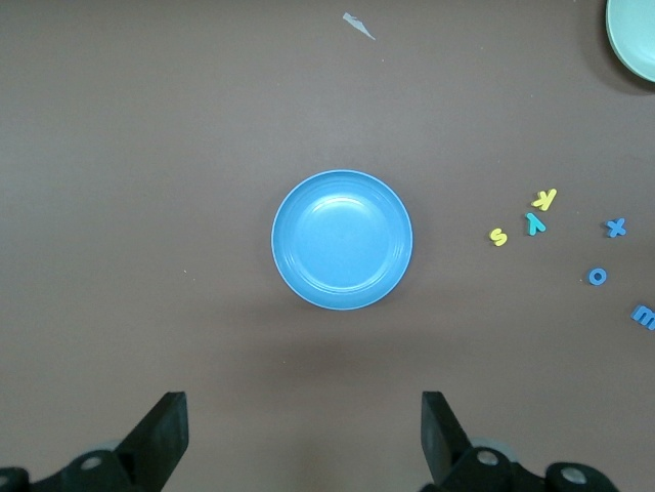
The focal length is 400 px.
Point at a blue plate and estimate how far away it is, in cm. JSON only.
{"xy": [342, 239], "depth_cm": 56.8}
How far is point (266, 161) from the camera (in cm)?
56.6
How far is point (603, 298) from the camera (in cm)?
57.7
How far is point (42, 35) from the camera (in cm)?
55.4
